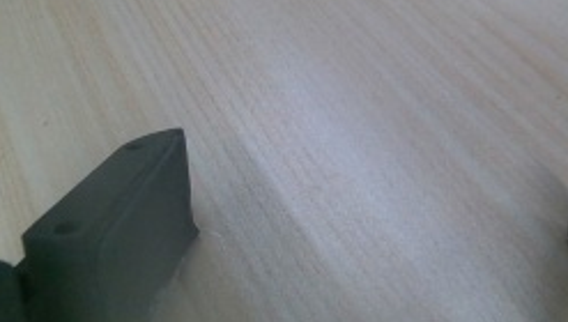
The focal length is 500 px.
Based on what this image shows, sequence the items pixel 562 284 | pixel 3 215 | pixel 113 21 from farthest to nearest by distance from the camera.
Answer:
pixel 113 21 → pixel 3 215 → pixel 562 284

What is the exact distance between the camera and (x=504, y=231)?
102mm

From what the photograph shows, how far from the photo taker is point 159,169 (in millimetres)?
80

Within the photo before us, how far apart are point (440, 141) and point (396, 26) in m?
0.035

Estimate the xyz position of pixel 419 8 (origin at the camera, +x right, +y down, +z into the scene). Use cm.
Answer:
(3.7, -4.1, 12.9)

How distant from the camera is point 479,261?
0.100 metres

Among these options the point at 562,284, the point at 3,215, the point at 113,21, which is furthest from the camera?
the point at 113,21

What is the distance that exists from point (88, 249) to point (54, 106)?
3.09 inches

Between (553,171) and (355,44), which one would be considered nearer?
(553,171)

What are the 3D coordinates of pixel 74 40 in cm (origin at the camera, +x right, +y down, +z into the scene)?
(-5.5, -3.2, 13.7)

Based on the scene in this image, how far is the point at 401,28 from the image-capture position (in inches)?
4.99

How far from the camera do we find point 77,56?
0.442 feet

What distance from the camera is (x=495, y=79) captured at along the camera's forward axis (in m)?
0.117

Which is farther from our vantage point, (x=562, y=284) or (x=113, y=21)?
(x=113, y=21)

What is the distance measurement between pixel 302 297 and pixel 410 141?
0.042m

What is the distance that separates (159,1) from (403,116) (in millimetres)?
75

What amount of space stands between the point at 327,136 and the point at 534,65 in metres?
0.055

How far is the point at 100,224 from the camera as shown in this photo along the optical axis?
6.4 cm

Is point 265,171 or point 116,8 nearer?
point 265,171

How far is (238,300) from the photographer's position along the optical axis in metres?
0.103

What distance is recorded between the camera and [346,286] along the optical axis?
0.333ft

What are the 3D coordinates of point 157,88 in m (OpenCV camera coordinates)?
(-0.031, -0.018, 0.127)
